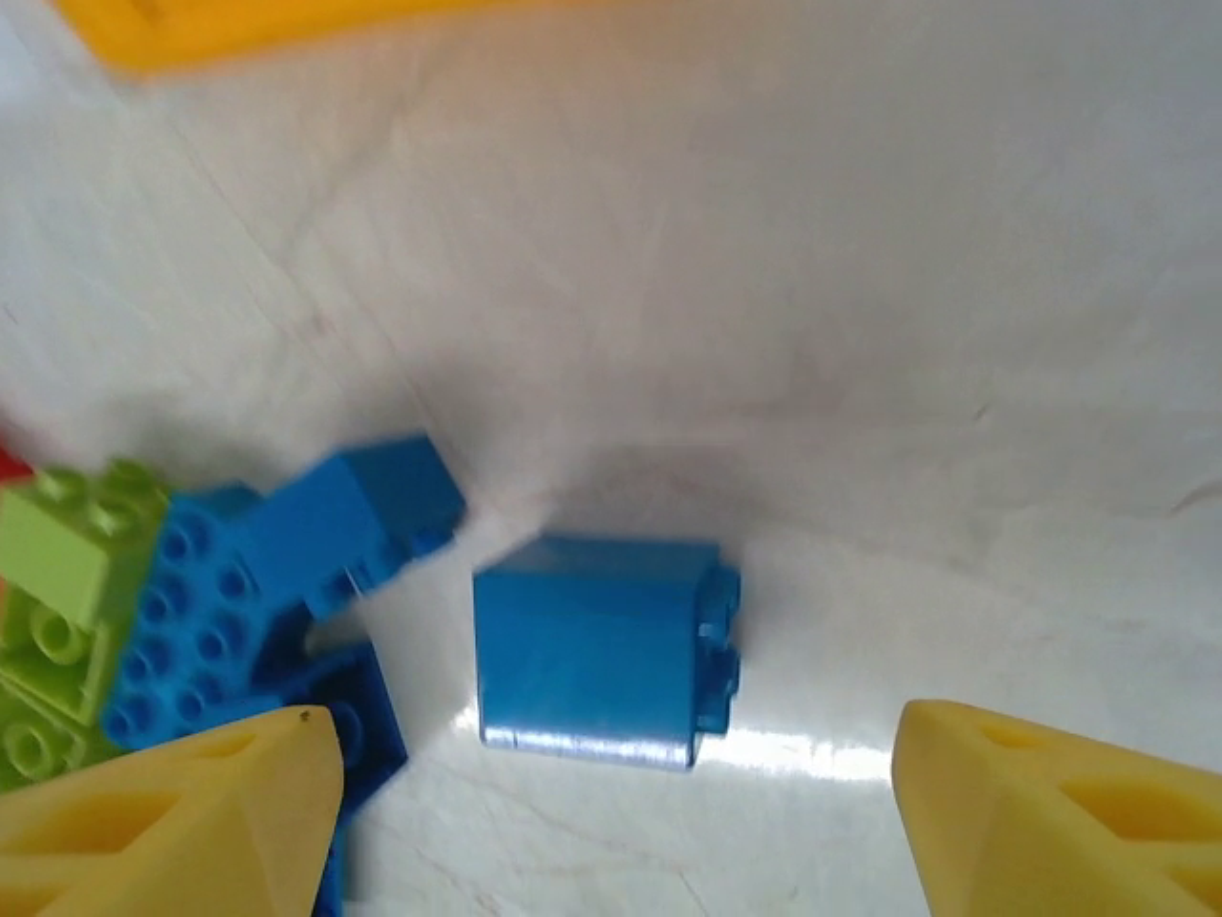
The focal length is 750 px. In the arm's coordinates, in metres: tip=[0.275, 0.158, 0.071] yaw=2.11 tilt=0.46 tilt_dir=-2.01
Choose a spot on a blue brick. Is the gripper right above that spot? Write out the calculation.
Blue brick: pixel (604, 654)
Where the gripper would land: (661, 664)
Offset right in the picture ≈ -0.010 m
Offset up in the picture ≈ 0.001 m
Picture right, in the arm's axes = (cos(yaw), sin(yaw)) = (cos(2.11), sin(2.11)) = (-0.513, 0.858)
Picture up, in the arm's axes = (-sin(yaw), cos(yaw)) = (-0.858, -0.513)
Move = offset right × picture right + offset up × picture up = -0.010 × (-0.513, 0.858) + 0.001 × (-0.858, -0.513) = (0.004, -0.009) m
Target = tip + move = (0.275, 0.158) + (0.004, -0.009) = (0.279, 0.149) m
Distance to move = √(0.004² + (-0.009)²) = 0.010 m
Lined up (within 0.02 m)? 0.010 < 0.02, so yes
